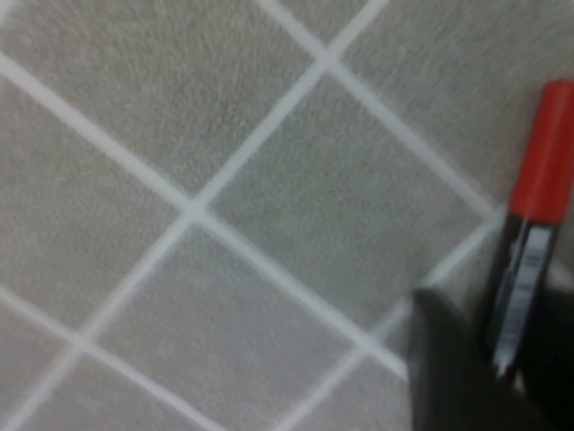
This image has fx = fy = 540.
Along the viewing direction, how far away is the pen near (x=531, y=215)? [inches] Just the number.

4.2

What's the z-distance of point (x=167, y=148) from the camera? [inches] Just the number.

4.3

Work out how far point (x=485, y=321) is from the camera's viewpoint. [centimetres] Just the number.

11.7

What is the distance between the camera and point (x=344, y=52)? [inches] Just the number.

4.0

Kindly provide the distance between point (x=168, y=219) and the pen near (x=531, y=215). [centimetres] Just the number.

7.3

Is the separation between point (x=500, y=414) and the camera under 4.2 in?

yes

